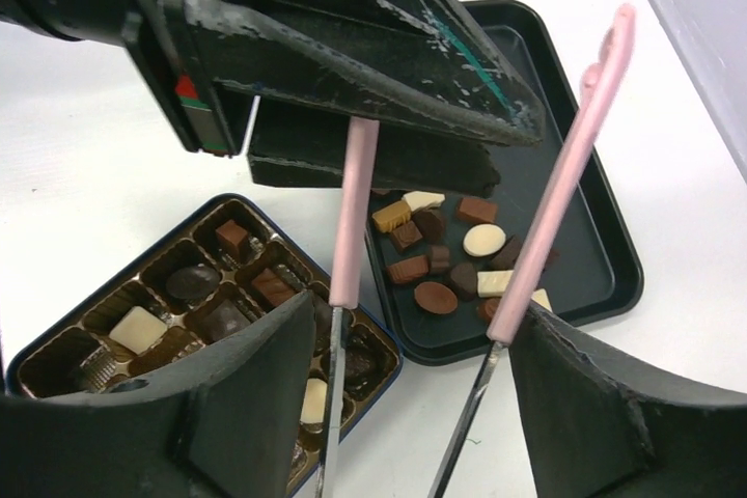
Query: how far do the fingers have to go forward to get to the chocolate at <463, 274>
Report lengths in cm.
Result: 14.4cm.
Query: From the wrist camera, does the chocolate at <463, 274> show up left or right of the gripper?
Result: Right.
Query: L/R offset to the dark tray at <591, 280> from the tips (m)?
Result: Right: 0.169m.
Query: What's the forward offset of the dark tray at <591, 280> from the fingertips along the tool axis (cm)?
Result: 16.2cm.
